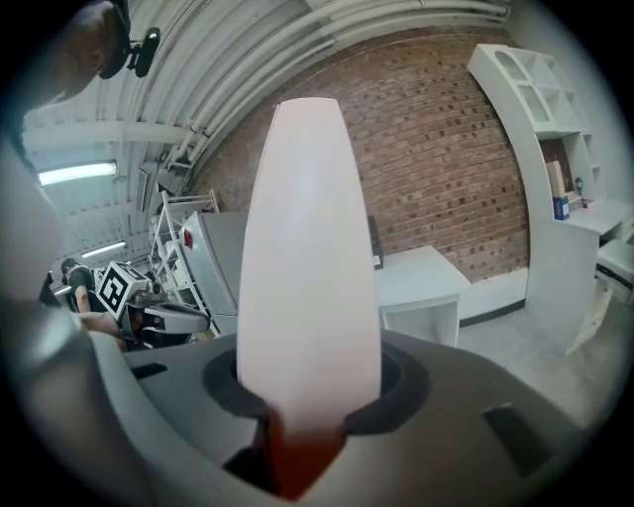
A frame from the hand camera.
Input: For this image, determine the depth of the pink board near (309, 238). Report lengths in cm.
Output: About 6.9 cm.
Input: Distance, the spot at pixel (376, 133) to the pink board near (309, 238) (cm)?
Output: About 118.5 cm.
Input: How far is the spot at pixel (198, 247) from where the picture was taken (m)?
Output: About 0.997 m.
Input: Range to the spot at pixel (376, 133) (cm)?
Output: About 82.6 cm.
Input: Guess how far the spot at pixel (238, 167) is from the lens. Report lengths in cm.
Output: About 139.7 cm.
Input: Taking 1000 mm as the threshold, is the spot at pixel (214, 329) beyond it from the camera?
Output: Yes.
